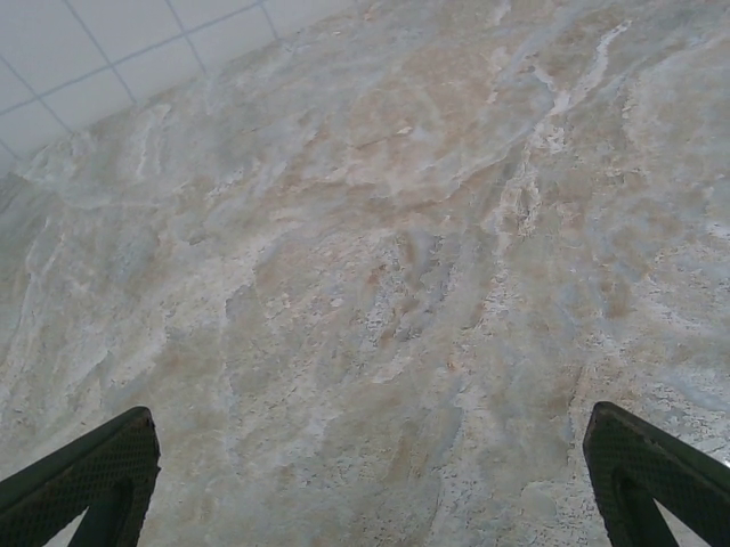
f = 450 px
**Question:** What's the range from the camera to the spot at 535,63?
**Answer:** It's roughly 26.6 centimetres from the lens.

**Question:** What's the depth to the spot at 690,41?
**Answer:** It's roughly 23.6 centimetres from the lens.

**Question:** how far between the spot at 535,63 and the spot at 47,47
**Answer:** approx 39.7 centimetres

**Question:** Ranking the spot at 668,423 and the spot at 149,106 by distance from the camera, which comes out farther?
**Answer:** The spot at 149,106 is further away.

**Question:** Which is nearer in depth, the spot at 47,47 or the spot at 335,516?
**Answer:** The spot at 335,516 is the nearer one.

